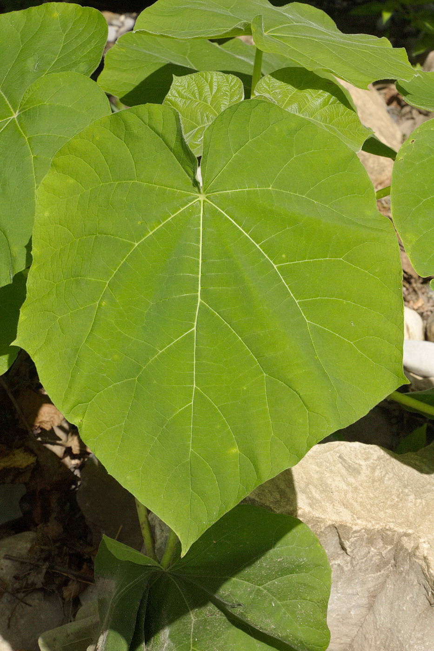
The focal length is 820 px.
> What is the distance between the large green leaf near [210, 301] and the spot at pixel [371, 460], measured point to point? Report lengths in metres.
My estimate is 0.319 meters.
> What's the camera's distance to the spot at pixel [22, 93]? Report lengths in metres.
0.666 meters or so.
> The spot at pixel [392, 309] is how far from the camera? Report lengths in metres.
About 0.573 meters.
